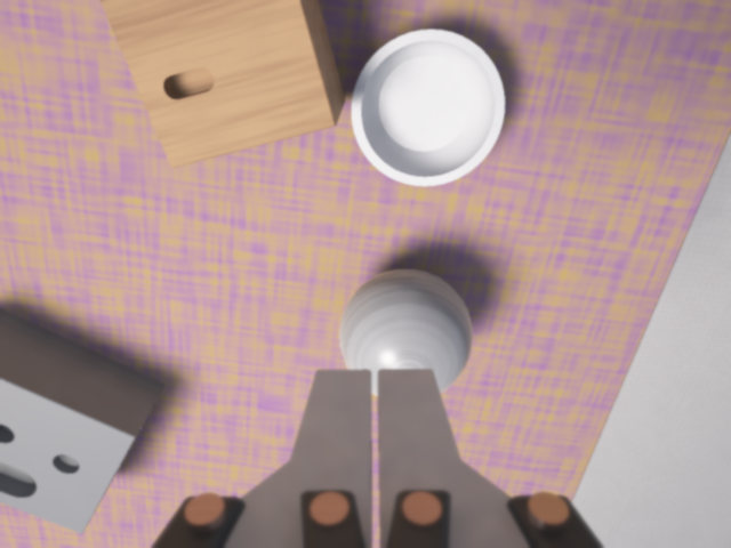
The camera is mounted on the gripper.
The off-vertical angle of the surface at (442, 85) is 90°.
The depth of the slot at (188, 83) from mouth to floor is 0.8 centimetres.
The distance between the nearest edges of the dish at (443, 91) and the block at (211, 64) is 0.4 centimetres.
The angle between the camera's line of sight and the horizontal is 63°.
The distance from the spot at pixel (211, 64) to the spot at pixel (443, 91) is 10.6 centimetres.
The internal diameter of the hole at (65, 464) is 1.5 centimetres.
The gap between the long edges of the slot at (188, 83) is 0.9 centimetres.
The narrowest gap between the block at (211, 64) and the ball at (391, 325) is 7.9 centimetres.
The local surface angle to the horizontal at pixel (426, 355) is 23°.
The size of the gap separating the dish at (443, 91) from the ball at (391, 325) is 4.2 centimetres.
